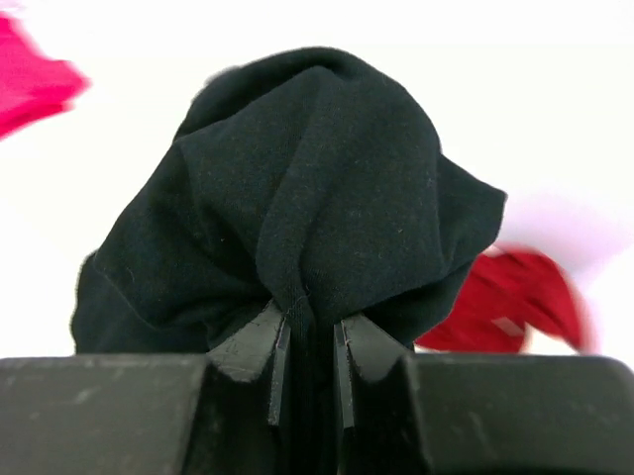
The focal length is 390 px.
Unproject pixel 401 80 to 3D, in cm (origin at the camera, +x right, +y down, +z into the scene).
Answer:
(11.9, -21.0, 52.4)

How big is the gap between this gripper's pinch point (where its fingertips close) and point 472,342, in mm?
543

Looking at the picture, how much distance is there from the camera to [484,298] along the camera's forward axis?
0.616 meters

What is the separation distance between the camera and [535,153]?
51.2 cm

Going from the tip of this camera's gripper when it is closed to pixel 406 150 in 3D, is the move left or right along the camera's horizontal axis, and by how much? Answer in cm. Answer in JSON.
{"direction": "right", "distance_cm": 2.7}

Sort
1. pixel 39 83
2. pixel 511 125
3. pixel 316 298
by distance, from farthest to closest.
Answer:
pixel 39 83 → pixel 511 125 → pixel 316 298

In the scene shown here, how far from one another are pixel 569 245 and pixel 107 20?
883mm

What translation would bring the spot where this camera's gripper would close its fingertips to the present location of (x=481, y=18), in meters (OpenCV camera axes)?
(0.183, -0.258, 0.271)

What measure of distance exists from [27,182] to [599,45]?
2.489 ft

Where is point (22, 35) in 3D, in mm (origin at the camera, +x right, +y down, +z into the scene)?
(-519, -358, 688)

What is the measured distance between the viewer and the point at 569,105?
0.446m

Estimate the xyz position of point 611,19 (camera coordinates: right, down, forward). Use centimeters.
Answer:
(28.5, -20.7, 36.9)

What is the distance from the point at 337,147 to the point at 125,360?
0.084m

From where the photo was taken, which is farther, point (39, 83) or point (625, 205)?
point (39, 83)

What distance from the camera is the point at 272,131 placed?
0.113 m

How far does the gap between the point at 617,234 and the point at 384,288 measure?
60.5 cm

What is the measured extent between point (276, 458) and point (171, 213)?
0.243 feet

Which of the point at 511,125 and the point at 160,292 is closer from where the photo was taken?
the point at 160,292

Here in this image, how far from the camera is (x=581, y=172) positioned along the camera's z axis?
502 mm

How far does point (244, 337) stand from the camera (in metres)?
0.091

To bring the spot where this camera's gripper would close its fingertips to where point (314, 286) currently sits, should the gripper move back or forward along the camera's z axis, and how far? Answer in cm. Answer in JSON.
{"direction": "back", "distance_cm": 5.0}

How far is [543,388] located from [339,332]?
66mm

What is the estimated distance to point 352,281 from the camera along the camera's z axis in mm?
99

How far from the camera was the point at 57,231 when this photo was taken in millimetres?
567

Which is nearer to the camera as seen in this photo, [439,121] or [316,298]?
[316,298]

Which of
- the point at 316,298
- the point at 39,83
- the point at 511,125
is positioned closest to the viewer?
the point at 316,298

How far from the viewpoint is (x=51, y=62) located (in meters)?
0.681
